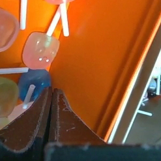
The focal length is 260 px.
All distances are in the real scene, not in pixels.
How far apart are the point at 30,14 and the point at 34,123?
7.1 cm

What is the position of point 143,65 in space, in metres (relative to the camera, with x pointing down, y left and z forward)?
(-0.008, -0.033, 0.134)

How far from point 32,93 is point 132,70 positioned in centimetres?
6.7

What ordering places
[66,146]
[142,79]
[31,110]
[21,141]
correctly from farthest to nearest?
[142,79], [31,110], [21,141], [66,146]

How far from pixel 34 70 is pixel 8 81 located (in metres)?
0.019

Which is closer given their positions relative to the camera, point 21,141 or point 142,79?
point 21,141

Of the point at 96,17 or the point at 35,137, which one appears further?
the point at 96,17

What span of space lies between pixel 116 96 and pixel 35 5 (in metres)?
0.067

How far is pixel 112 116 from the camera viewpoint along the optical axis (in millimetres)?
144

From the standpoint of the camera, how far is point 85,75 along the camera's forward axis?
0.154 m

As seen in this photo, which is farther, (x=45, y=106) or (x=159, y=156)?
(x=45, y=106)

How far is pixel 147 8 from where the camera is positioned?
12.3cm

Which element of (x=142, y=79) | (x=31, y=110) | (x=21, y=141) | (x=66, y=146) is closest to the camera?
(x=66, y=146)

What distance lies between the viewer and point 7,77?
0.490 ft

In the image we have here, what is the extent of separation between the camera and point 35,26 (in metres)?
0.145

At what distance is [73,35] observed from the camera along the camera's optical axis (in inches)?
6.17

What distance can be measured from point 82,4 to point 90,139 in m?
0.093

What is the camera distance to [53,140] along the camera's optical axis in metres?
0.079

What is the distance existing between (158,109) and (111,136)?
17.6 cm

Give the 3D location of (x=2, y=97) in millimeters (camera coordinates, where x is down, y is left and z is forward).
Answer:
(10, 47, 151)

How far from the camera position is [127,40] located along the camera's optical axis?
13.2cm

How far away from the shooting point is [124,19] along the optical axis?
13.2 cm

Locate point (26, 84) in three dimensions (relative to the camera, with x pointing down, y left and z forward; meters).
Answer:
(0.002, 0.034, 0.159)
